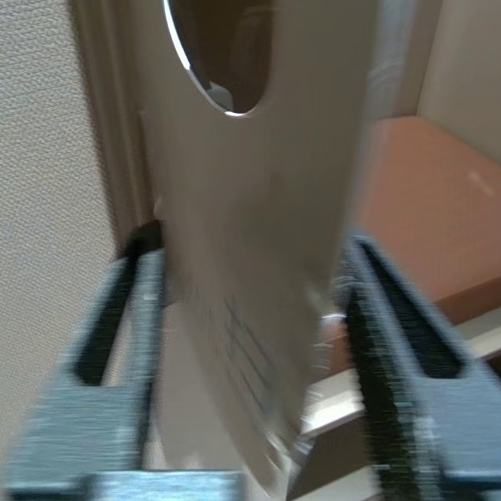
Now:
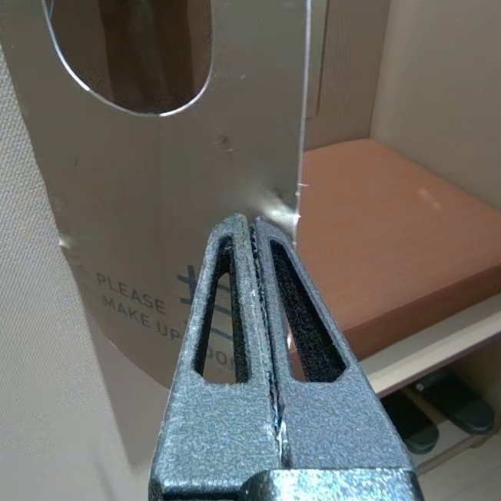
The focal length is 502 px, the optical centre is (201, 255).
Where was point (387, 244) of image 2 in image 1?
[434, 231]
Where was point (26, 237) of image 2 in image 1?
[77, 227]
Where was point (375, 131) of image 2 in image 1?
[423, 108]
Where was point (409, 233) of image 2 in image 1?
[458, 220]
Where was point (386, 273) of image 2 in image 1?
[432, 262]
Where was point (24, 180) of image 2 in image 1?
[78, 166]
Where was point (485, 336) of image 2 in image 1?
out of view
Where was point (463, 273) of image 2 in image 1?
out of view
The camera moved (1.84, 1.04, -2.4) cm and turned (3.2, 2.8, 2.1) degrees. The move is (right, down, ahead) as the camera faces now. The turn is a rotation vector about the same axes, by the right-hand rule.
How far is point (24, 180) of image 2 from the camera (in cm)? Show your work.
In image 1: (78, 166)
Lens distortion: small
With the camera's turn undone = (78, 166) rotated by (-3.2, -2.8, -2.1) degrees = (50, 199)
Disparity in x = 50 - 24 = 26 px
Pixels from centre = 50 - 201 = -151 px
Depth = (focal length * move right - pixels from centre * move ahead) / disparity = (502 * 1.84 - (-151) * (-2.4)) / 26 = (923.68 - 362.4) / 26 = 561.28 / 26 = 21.6 cm
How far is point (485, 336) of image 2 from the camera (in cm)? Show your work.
In image 1: out of view, so can't triangulate
Depth: about 74.5 cm
